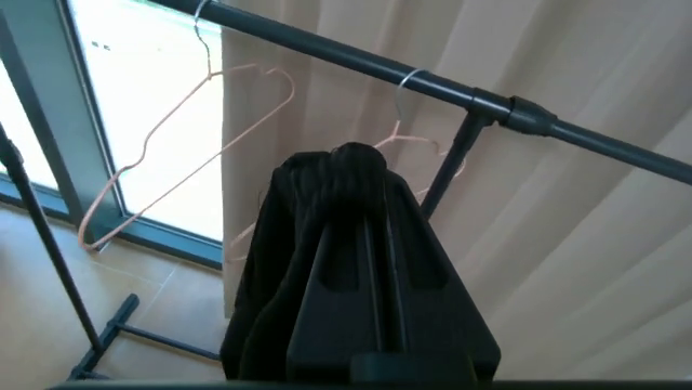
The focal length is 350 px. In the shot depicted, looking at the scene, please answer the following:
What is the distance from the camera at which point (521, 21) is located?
21.17 inches

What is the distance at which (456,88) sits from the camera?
370 millimetres

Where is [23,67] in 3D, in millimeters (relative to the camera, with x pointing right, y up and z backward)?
(-858, 347, -905)

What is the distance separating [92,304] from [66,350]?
0.162 meters

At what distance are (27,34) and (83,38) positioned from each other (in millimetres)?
118

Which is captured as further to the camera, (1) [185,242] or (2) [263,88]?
(1) [185,242]

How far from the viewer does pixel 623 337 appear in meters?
0.951

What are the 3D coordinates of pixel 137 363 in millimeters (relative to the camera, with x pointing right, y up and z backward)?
(-730, -575, -1203)

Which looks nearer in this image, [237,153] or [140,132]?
[237,153]

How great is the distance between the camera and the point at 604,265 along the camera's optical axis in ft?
2.553

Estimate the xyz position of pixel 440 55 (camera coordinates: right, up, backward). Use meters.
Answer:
(0.156, 0.236, -0.576)

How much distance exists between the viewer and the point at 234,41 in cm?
62.5

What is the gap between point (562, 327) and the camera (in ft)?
3.167

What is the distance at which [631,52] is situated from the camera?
51.4 centimetres

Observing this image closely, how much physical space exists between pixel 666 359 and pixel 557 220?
0.662 metres

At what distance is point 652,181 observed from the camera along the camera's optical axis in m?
0.632

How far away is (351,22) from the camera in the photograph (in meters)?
0.577

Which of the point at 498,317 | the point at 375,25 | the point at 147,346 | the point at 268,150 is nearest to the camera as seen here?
the point at 375,25

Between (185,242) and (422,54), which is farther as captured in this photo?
(185,242)

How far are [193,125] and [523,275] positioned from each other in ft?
3.363

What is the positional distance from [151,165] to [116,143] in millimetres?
138

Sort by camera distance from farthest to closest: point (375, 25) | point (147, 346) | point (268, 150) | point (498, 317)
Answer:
1. point (147, 346)
2. point (498, 317)
3. point (268, 150)
4. point (375, 25)

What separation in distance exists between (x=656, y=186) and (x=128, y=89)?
4.384 feet
